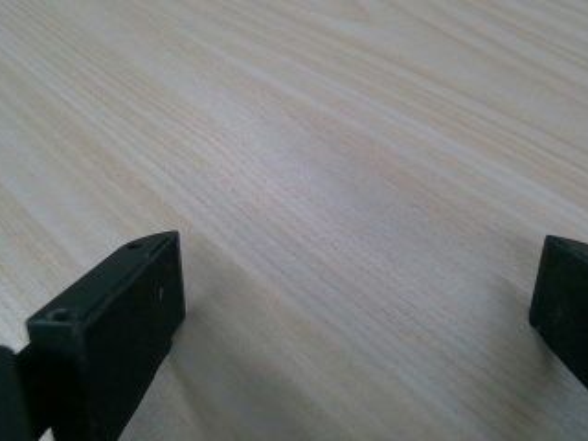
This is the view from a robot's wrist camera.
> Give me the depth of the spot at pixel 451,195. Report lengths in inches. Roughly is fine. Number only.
4
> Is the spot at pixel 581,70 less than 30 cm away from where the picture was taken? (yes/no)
yes
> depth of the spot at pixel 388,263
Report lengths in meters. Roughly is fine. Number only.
0.10
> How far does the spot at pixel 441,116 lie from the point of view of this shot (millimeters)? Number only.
128
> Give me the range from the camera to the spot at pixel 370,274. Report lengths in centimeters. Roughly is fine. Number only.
10
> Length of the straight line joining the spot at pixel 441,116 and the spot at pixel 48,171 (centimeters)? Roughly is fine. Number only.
12
